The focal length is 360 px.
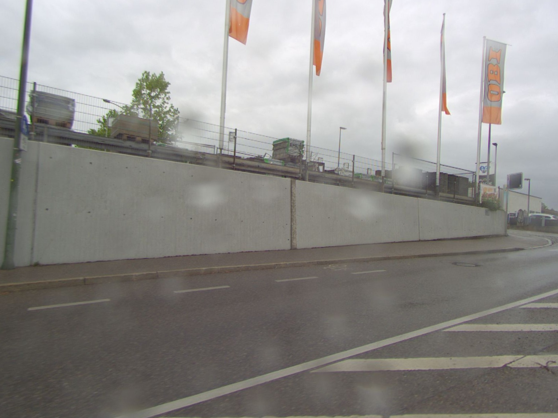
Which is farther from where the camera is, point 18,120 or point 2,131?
point 2,131

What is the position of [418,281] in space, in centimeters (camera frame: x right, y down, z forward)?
(273, 136, 718)

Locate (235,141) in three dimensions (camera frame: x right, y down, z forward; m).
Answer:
(-1.27, -1.91, 10.46)

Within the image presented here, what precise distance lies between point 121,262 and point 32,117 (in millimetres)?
3759

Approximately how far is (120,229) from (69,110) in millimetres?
3083

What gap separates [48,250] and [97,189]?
158 cm

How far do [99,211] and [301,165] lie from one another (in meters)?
6.95

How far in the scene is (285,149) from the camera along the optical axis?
486 inches

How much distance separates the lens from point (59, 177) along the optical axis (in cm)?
750

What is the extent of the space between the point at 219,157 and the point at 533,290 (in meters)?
7.93

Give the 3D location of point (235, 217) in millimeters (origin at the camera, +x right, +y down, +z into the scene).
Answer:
(-1232, 231, 10111)

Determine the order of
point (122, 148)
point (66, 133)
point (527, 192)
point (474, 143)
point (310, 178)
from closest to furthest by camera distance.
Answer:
point (66, 133) < point (122, 148) < point (310, 178) < point (474, 143) < point (527, 192)

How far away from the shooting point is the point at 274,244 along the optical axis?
1086 centimetres

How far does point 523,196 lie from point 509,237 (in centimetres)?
6684

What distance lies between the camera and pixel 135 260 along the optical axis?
8.30 metres

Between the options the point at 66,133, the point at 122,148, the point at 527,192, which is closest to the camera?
the point at 66,133

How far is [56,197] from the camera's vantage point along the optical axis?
24.4ft

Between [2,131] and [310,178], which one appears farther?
[310,178]

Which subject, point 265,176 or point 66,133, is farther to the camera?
point 265,176

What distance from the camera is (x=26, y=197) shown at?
7.10 meters

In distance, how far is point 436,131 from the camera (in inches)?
685

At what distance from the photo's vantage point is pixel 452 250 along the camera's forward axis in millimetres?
12040

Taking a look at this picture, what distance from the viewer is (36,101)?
26.4 feet
